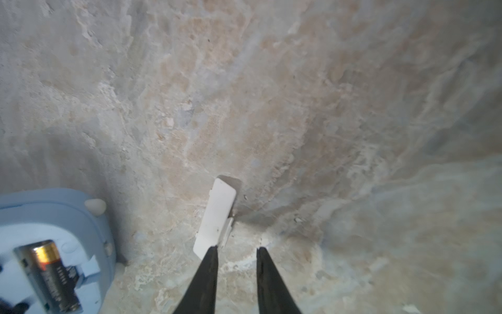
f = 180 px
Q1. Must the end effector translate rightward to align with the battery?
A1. nope

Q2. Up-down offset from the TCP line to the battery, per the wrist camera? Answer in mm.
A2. Just 30 millimetres down.

